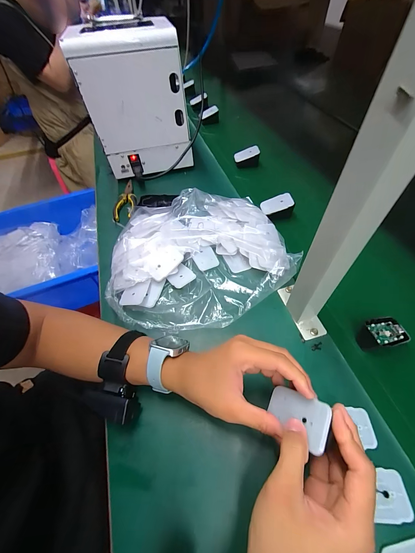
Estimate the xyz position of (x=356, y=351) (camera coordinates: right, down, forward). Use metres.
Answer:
(0.229, 0.115, 0.353)

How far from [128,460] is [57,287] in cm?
49.3

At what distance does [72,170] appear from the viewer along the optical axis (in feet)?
4.316

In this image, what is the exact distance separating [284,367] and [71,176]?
4.958ft

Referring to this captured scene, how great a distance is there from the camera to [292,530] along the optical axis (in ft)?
0.541

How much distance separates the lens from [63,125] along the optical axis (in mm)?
1152

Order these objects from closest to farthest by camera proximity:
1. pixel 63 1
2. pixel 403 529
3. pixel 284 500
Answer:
pixel 284 500, pixel 403 529, pixel 63 1

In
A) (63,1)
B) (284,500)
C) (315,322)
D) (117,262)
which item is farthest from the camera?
(63,1)

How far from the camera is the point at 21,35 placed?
3.092 feet

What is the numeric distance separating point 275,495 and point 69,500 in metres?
0.369

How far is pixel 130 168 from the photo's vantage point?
627mm

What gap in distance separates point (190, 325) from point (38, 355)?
0.216 m

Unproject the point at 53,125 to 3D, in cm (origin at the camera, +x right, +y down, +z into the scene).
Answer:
(-71.3, -70.1, 114.5)

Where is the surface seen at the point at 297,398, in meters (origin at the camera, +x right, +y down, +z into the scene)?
(0.093, 0.126, 0.239)

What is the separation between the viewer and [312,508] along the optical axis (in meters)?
0.177

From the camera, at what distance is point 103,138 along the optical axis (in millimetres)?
564

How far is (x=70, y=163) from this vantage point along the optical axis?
1288 mm

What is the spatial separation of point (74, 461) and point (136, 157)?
2.151ft

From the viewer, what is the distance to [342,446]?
0.191 metres

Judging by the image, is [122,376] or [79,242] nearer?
[122,376]

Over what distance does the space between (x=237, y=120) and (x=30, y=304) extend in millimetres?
872

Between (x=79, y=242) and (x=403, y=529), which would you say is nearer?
(x=403, y=529)

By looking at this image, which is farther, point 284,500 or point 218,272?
point 218,272
